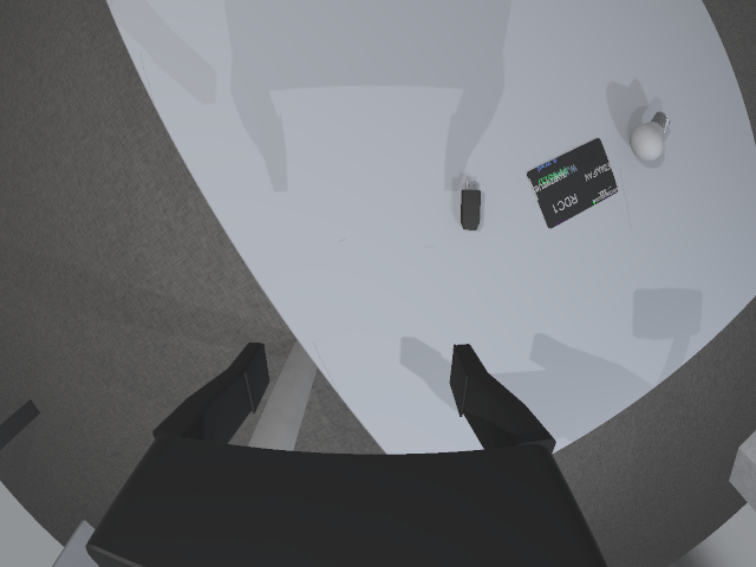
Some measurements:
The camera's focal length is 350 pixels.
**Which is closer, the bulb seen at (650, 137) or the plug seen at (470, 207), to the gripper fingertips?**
plug

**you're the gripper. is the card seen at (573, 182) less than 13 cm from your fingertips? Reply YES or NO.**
NO

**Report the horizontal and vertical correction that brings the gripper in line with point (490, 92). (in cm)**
10.2 to the right, 16.4 up

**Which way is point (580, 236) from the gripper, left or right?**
right

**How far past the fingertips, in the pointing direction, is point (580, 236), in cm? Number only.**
12.6

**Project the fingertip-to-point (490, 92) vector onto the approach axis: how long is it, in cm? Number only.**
12.9

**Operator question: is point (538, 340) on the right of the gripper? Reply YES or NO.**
YES

